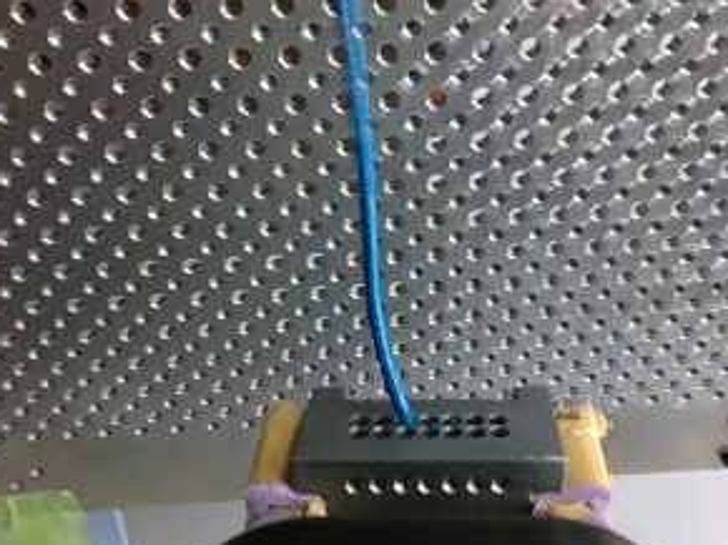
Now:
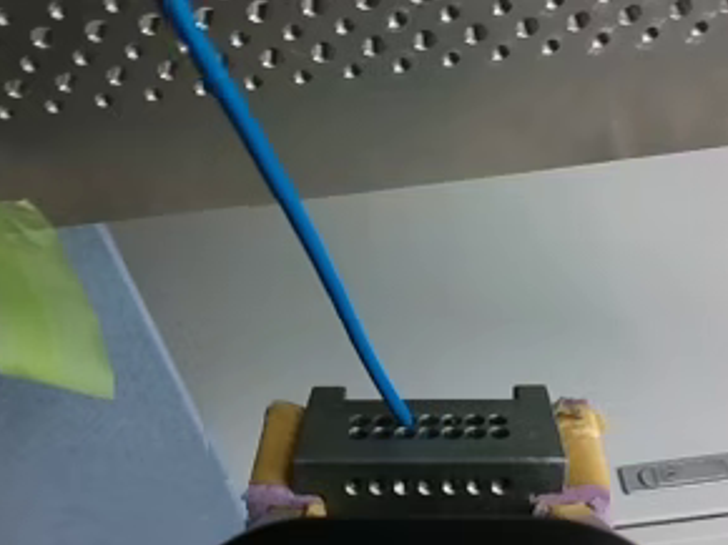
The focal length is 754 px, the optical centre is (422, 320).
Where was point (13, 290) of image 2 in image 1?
out of view
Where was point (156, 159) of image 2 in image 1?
[171, 467]
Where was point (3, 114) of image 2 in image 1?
[69, 434]
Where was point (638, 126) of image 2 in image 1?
hidden
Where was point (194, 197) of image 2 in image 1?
[193, 493]
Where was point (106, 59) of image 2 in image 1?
[151, 405]
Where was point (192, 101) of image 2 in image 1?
[204, 432]
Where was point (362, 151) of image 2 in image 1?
hidden
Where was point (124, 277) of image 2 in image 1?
out of view
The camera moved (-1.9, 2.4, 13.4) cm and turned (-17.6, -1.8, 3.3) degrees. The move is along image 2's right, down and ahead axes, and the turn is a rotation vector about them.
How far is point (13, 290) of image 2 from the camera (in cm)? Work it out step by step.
In image 1: out of view, so can't triangulate
Estimated depth: about 37.7 cm
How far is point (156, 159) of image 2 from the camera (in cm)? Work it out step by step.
In image 1: (171, 467)
Lens distortion: small
Without the rotation = (171, 467) rotated by (17.6, 1.8, -3.3) degrees = (203, 246)
Shift in y = 246 - 159 = 87 px
Pixels from centre = 246 - 320 = -74 px
Depth = (focal length * move down - pixels from centre * move ahead) / shift = (754 * 2.4 - (-74) * 13.4) / 87 = (1809.6 - (-991.6)) / 87 = 2801.2 / 87 = 32.2 cm
